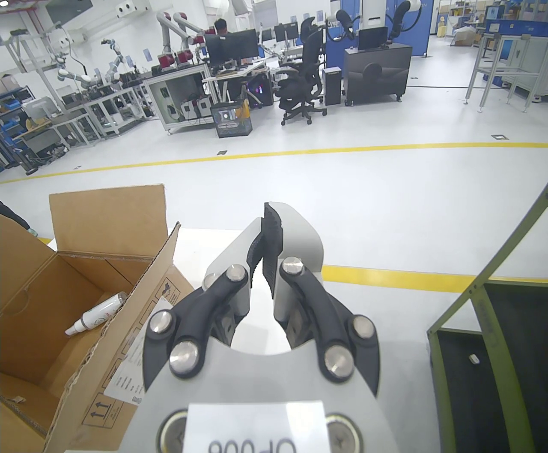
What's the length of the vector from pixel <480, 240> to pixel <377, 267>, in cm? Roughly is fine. ~54 cm
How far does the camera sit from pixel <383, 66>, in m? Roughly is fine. ~2.10 m
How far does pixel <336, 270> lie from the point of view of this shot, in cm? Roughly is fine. ~102 cm
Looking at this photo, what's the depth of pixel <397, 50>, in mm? ~1988 mm
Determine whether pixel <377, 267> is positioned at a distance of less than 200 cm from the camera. Yes
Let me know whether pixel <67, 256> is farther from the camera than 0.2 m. Yes
